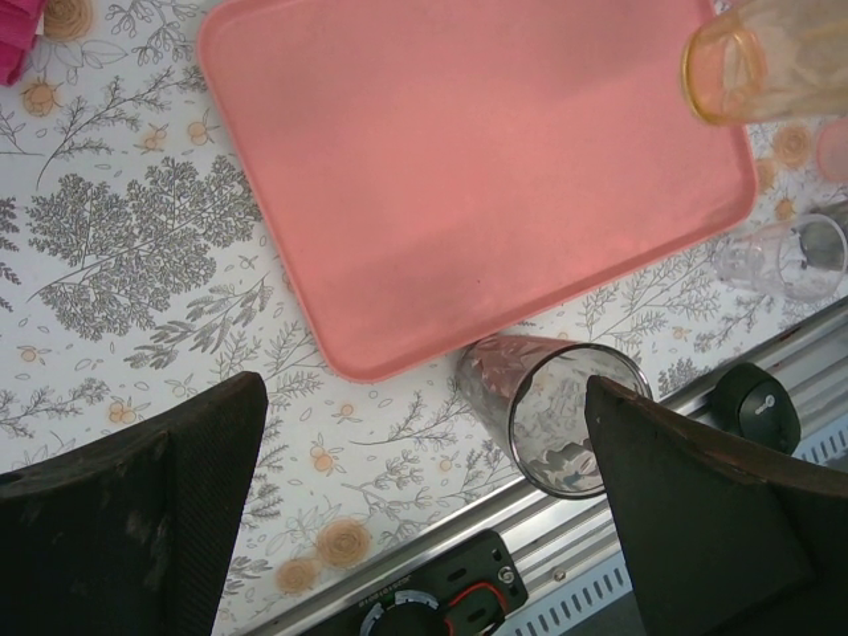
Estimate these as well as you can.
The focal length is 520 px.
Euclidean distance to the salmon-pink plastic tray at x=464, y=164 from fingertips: 26.7 cm
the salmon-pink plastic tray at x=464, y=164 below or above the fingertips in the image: above
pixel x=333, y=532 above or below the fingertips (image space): below
